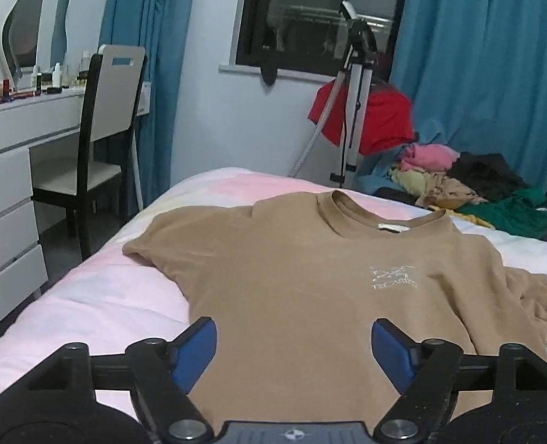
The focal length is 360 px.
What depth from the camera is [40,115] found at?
93.6 centimetres

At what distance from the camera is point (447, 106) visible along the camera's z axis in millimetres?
1439

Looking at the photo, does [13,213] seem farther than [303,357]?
Yes

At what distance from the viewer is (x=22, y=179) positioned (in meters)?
0.915

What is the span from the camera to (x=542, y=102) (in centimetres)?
128.9

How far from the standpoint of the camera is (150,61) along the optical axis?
1598mm

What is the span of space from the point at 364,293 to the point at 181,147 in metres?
1.643

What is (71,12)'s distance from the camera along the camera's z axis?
1.271 m

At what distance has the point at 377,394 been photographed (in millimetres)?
263

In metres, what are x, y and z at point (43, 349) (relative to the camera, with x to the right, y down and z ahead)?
(-0.208, 0.111, 0.258)

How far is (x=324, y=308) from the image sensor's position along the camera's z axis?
36.5 centimetres

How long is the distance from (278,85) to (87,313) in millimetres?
1546

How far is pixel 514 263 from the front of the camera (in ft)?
1.730

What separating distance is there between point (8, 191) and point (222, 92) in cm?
114.4

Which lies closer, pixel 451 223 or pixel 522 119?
pixel 451 223

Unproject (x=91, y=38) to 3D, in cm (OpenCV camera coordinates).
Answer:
(-94.6, -94.2, 149.7)

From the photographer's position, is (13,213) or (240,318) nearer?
(240,318)

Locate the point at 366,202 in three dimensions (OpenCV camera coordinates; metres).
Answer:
(0.174, -0.038, 0.657)

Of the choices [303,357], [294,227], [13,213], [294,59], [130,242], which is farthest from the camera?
[294,59]

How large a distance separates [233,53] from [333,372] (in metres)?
1.679

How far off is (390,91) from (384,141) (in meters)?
0.199

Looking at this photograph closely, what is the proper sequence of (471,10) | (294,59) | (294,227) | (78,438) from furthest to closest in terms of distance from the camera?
(294,59) → (471,10) → (294,227) → (78,438)

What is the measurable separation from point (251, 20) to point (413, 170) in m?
1.105
